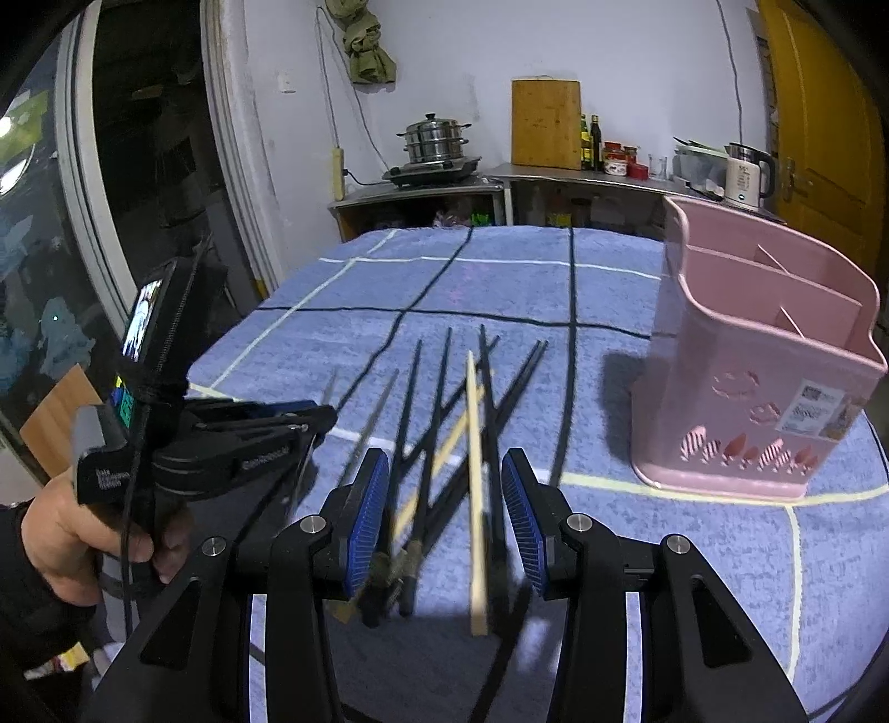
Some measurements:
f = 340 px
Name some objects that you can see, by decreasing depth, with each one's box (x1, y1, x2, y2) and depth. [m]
wooden cutting board: [512, 79, 582, 170]; 1.163 m
stainless steel steamer pot: [397, 113, 471, 164]; 1.131 m
dark glass bottle: [590, 115, 603, 172]; 1.100 m
clear drinking glass: [648, 154, 668, 181]; 1.012 m
black chopstick: [399, 328, 452, 617]; 0.150 m
black chopstick: [479, 325, 509, 632]; 0.144 m
black chopstick: [358, 339, 422, 627]; 0.137 m
light wooden chopstick: [466, 350, 488, 636]; 0.134 m

